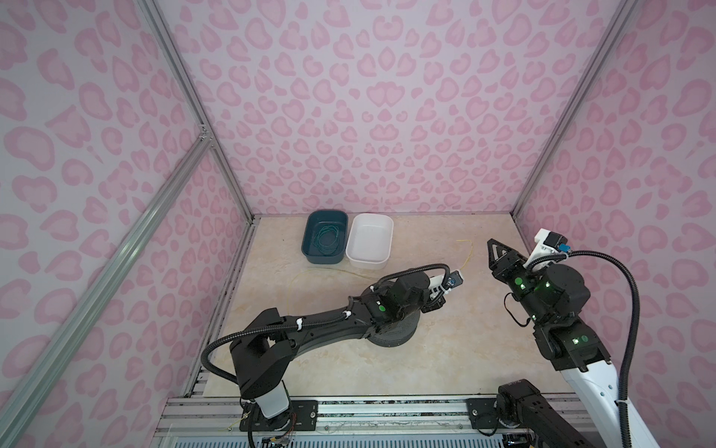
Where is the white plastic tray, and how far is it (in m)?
(370, 239), 1.160 m
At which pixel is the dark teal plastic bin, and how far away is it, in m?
(325, 240), 1.163 m
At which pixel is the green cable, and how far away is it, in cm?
(327, 250), 109.3 cm
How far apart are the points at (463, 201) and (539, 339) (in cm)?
80.9
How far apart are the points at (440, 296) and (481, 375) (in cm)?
33.3
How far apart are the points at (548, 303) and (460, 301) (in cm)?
48.4
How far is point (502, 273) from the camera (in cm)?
58.3
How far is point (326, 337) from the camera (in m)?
0.502
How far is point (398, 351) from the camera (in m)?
0.862
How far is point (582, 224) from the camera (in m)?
0.903
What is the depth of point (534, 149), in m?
1.025
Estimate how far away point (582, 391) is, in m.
0.455
